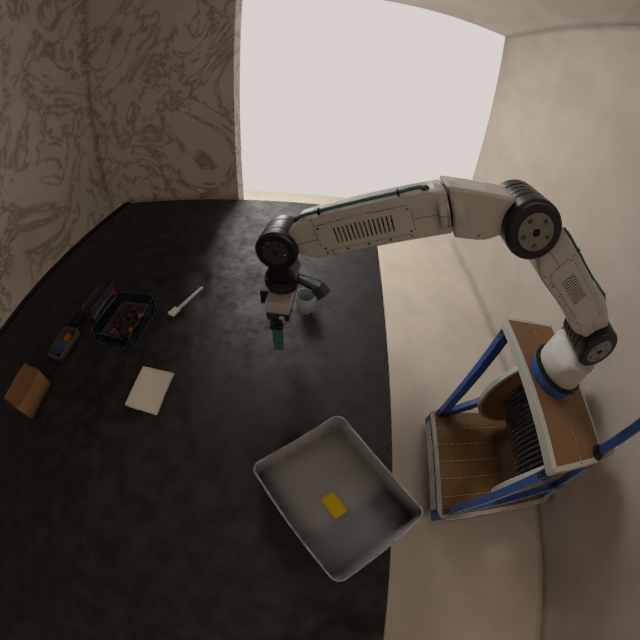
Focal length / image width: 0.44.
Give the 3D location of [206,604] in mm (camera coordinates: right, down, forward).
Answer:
(-203, 508, 293)

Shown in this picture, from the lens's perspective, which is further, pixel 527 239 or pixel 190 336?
pixel 190 336

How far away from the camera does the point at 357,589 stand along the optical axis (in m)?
0.342

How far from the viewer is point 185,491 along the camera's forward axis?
0.447 m

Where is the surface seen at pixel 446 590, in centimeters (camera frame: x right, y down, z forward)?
(57.0, 121.9, 76.8)

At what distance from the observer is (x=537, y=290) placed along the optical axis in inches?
55.43

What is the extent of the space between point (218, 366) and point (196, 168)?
1140 mm

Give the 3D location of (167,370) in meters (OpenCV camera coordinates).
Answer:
(-0.385, 0.128, 0.639)

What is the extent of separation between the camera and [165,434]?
525 mm

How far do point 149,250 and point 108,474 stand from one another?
0.883 meters

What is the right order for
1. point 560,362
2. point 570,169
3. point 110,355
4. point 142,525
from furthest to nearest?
1. point 570,169
2. point 110,355
3. point 560,362
4. point 142,525

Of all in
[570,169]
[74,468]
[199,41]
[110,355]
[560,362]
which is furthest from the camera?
[570,169]

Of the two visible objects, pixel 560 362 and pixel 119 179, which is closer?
pixel 560 362

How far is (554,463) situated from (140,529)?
92.1 cm

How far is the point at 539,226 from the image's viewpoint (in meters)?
0.326

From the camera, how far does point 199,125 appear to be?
106.7 cm

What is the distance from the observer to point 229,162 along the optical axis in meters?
1.215

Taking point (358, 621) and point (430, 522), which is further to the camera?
point (430, 522)

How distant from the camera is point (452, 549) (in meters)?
0.914

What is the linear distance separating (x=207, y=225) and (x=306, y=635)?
139.8cm

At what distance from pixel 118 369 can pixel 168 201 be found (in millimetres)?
1143

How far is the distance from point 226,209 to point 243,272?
1.822 ft

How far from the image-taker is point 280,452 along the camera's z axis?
0.477 meters
